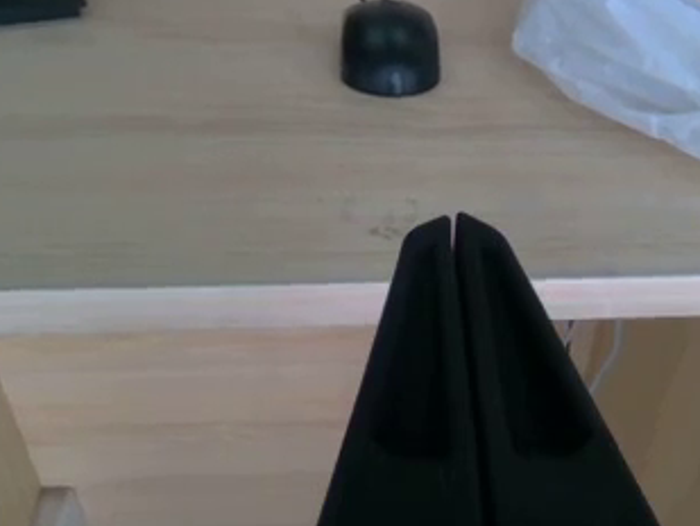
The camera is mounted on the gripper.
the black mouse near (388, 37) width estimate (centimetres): 4.9
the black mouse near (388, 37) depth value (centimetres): 37.4
